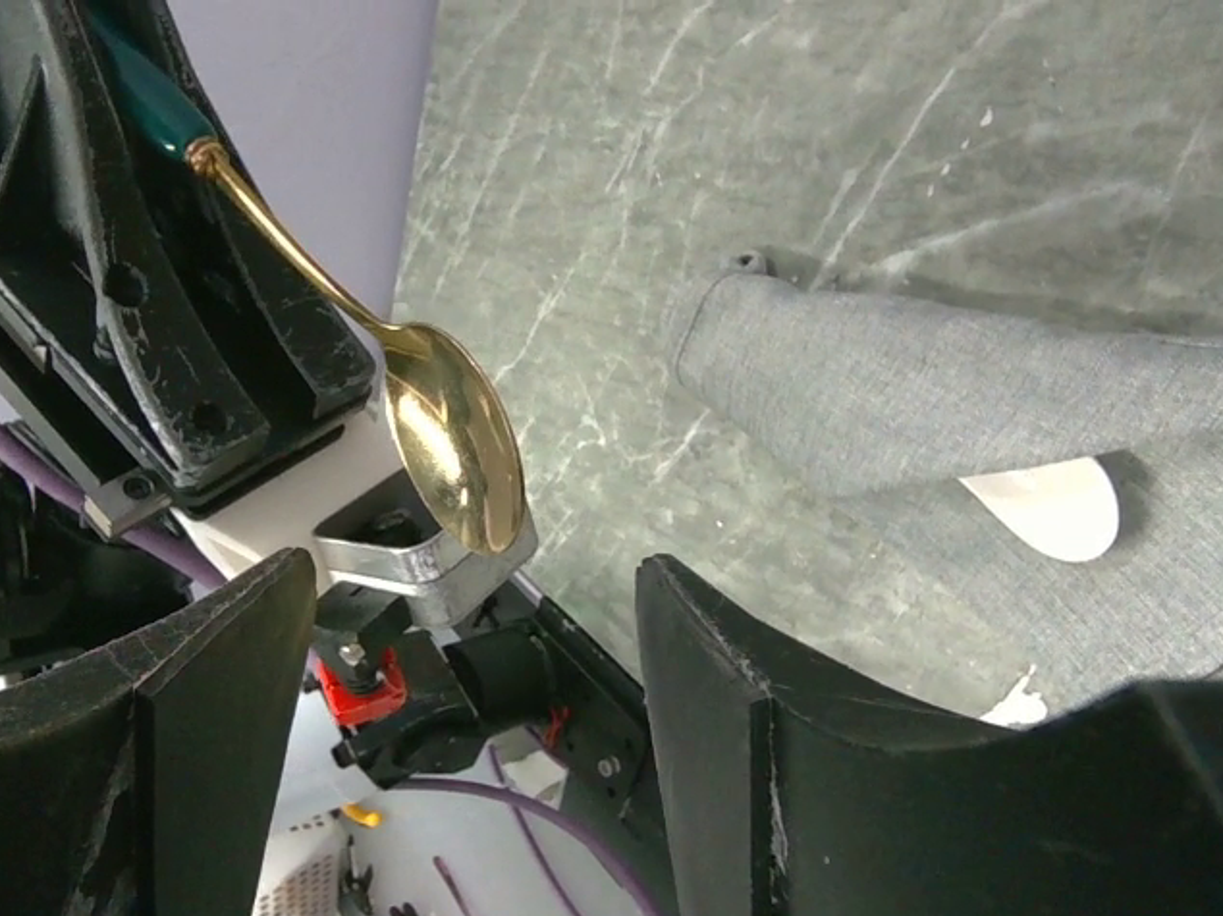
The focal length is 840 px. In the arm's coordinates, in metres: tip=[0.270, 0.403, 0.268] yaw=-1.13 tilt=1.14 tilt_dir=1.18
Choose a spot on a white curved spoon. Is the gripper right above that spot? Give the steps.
White curved spoon: pixel (1054, 502)
Where the gripper would land: (1042, 466)
Gap right in the image ≈ -0.001 m
Gap up in the image ≈ -0.013 m
Image right, in the arm's axes = (cos(yaw), sin(yaw)) = (cos(-1.13), sin(-1.13)) = (0.427, -0.904)
Image up, in the arm's axes = (-sin(yaw), cos(yaw)) = (0.904, 0.427)
Move = gap right × image right + gap up × image up = -0.001 × (0.427, -0.904) + (-0.013) × (0.904, 0.427) = (-0.012, -0.005) m
New position = tip + move = (0.270, 0.403) + (-0.012, -0.005) = (0.258, 0.398) m
Length of the move = √((-0.012)² + (-0.005)²) = 0.013 m
Lined up (within 0.02 m)? 0.013 < 0.02, so yes
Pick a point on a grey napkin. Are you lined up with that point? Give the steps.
Grey napkin: pixel (899, 394)
Where the gripper would land: (1042, 466)
Gap right in the image ≈ -0.052 m
Gap up in the image ≈ 0.020 m
Image right, in the arm's axes = (cos(yaw), sin(yaw)) = (cos(-1.13), sin(-1.13)) = (0.427, -0.904)
Image up, in the arm's axes = (-sin(yaw), cos(yaw)) = (0.904, 0.427)
Move = gap right × image right + gap up × image up = -0.052 × (0.427, -0.904) + 0.020 × (0.904, 0.427) = (-0.004, 0.056) m
New position = tip + move = (0.270, 0.403) + (-0.004, 0.056) = (0.266, 0.459) m
Length of the move = √((-0.004)² + 0.056²) = 0.056 m
Lined up (within 0.02 m)? 0.056 ≥ 0.02, so no
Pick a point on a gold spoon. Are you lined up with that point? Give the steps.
Gold spoon: pixel (444, 413)
Where the gripper would land: (1042, 466)
Gap right in the image ≈ -0.008 m
Gap up in the image ≈ 0.026 m
Image right, in the arm's axes = (cos(yaw), sin(yaw)) = (cos(-1.13), sin(-1.13)) = (0.427, -0.904)
Image up, in the arm's axes = (-sin(yaw), cos(yaw)) = (0.904, 0.427)
Move = gap right × image right + gap up × image up = -0.008 × (0.427, -0.904) + 0.026 × (0.904, 0.427) = (0.020, 0.018) m
New position = tip + move = (0.270, 0.403) + (0.020, 0.018) = (0.290, 0.421) m
Length of the move = √(0.020² + 0.018²) = 0.027 m
Lined up (within 0.02 m)? 0.027 ≥ 0.02, so no
